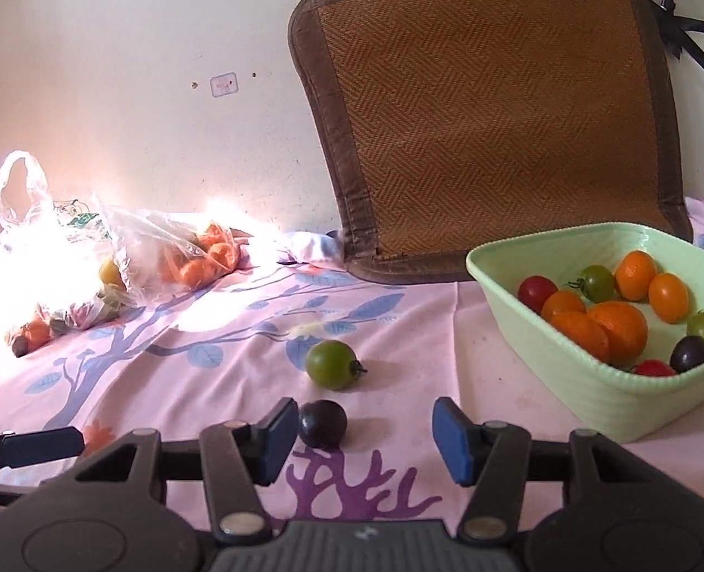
light green basket (x, y) = (610, 392)
the surface at (647, 167) z-depth = 0.339m
brown woven cushion position in the image = (489, 116)
dark purple fruit (x, y) = (322, 423)
